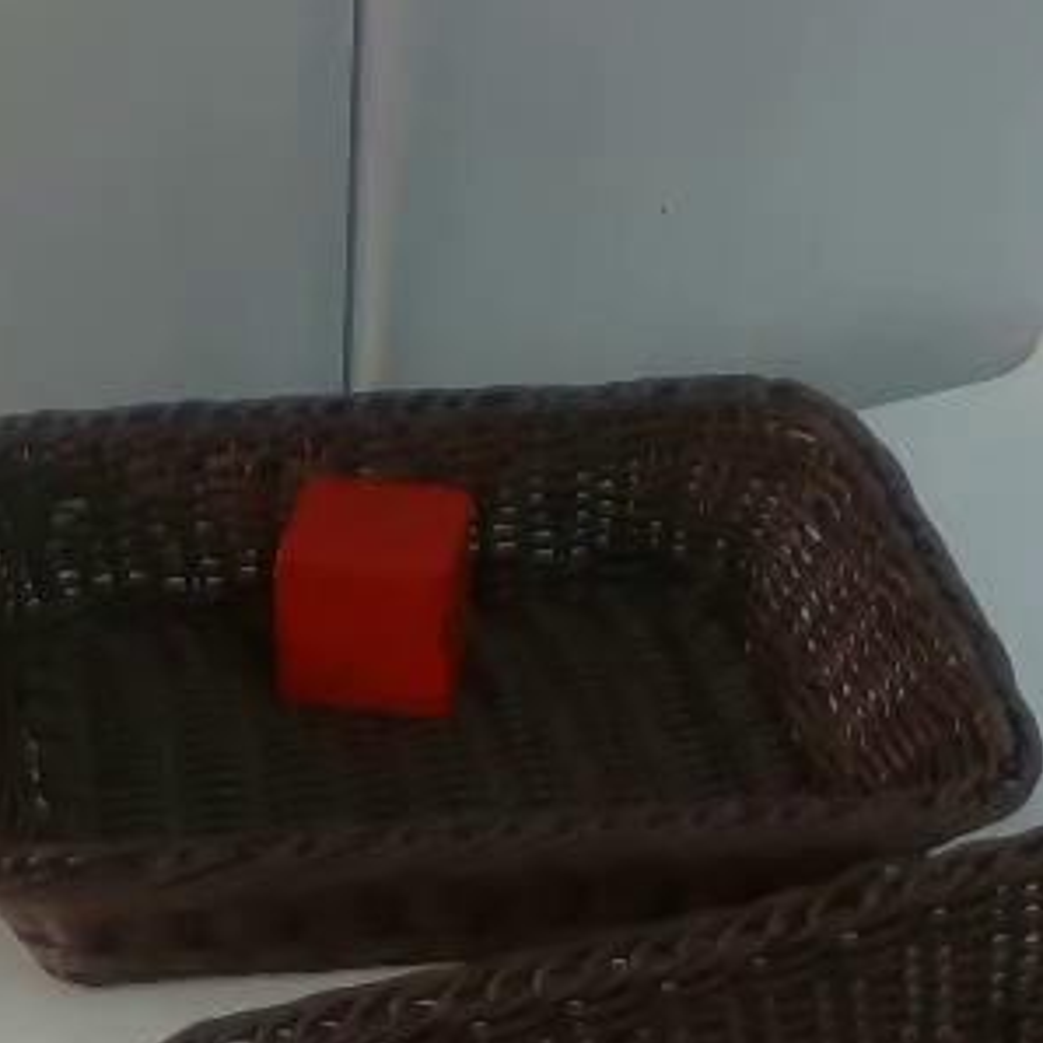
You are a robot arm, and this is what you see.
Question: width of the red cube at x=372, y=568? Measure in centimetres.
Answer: Approximately 5.2 centimetres

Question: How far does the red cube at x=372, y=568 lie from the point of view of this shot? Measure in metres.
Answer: Approximately 0.588 metres

